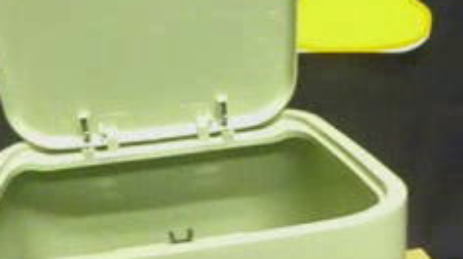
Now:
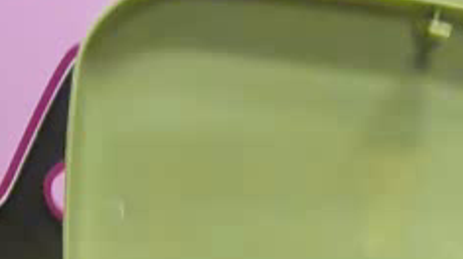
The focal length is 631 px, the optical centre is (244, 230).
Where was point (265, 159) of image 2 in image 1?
out of view
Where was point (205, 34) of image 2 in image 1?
out of view
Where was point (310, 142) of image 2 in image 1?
out of view
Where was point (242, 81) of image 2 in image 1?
out of view
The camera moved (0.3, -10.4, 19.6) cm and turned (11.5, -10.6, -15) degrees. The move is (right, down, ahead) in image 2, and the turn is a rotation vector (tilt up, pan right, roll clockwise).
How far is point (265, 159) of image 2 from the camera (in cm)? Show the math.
In image 1: out of view, so can't triangulate
Depth by eye ≈ 17.6 cm
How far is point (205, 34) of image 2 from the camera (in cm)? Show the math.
In image 1: out of view, so can't triangulate
Depth by eye ≈ 16.1 cm
